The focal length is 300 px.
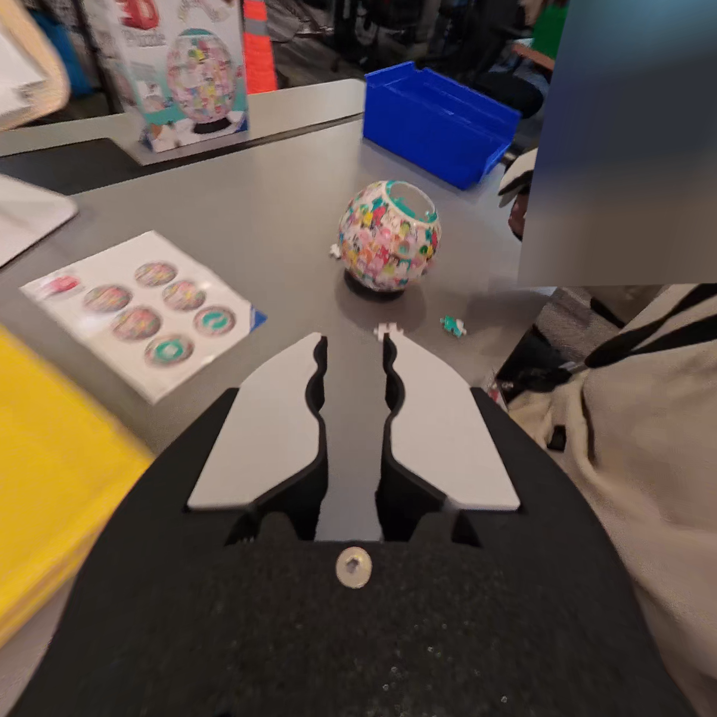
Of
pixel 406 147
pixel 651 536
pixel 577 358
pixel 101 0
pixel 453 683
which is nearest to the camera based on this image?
pixel 453 683

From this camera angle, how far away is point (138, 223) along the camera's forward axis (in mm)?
401

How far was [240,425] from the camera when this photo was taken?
0.080 meters

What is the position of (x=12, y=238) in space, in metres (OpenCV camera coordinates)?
(-0.396, -0.137, 0.344)

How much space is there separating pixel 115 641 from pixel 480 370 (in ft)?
1.310

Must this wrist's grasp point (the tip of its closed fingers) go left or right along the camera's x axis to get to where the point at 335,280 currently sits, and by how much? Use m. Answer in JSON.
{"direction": "left", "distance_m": 0.031}

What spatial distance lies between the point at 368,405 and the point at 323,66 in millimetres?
3547

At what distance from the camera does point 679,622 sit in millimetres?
260

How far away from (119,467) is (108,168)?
471 mm

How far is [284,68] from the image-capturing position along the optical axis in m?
2.469

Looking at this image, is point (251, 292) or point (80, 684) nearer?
point (80, 684)

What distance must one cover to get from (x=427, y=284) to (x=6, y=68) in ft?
1.602

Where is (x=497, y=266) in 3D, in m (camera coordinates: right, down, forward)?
(0.240, -0.159, 0.518)

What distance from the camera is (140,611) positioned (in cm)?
4.4

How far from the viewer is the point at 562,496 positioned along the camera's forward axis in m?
0.064

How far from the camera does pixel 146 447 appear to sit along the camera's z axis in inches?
10.54

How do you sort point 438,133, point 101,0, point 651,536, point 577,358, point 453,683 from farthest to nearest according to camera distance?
point 577,358 → point 438,133 → point 101,0 → point 651,536 → point 453,683

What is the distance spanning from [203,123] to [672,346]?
0.737 meters

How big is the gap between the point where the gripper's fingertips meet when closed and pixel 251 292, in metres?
0.283

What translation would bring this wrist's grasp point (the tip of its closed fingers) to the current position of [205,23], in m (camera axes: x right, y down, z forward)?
(-0.218, -0.469, 0.287)

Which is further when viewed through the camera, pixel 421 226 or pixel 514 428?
pixel 421 226

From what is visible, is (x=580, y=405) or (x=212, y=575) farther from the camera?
(x=580, y=405)

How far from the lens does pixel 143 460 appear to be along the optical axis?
0.673ft

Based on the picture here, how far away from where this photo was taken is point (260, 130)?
0.590 m

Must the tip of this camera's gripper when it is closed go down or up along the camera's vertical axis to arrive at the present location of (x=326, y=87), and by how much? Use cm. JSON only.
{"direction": "up", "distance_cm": 67.8}

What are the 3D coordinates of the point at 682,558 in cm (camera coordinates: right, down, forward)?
(28.8, 17.8, 26.8)

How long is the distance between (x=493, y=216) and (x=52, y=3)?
8.524 ft
